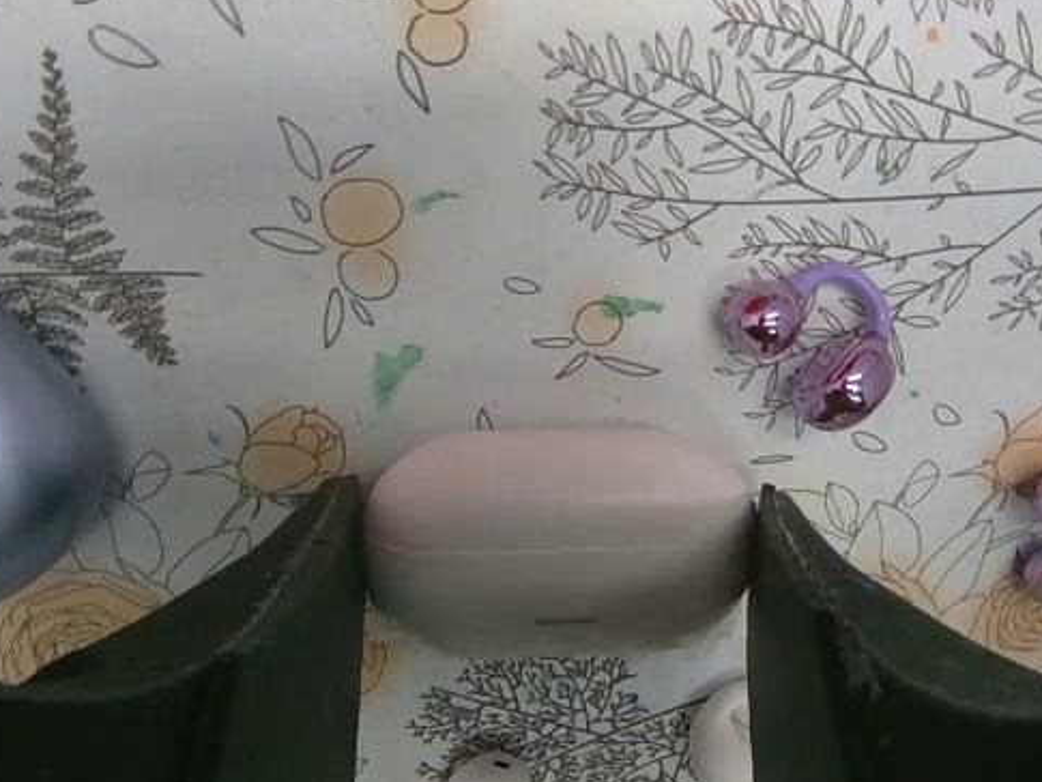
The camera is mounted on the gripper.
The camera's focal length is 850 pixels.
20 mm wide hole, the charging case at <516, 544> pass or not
no
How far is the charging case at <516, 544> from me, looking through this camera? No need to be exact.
It's about 0.13 m away.
